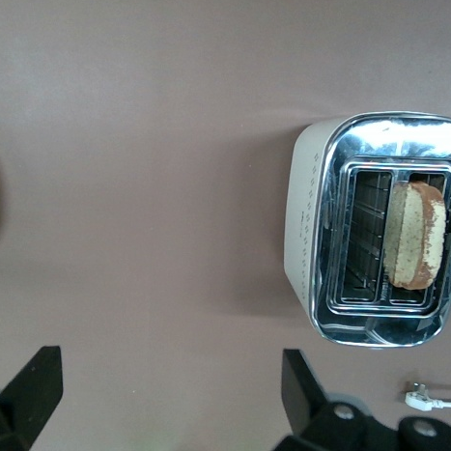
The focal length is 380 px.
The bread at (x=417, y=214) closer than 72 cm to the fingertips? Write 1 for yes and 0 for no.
1
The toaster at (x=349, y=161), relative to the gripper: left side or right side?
My answer: right.
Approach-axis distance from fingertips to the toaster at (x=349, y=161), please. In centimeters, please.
21.5 cm in the pointing direction.
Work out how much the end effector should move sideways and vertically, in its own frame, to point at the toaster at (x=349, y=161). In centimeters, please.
Move 16.0 cm right and 9.4 cm up.
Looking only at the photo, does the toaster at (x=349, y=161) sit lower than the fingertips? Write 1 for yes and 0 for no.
0.
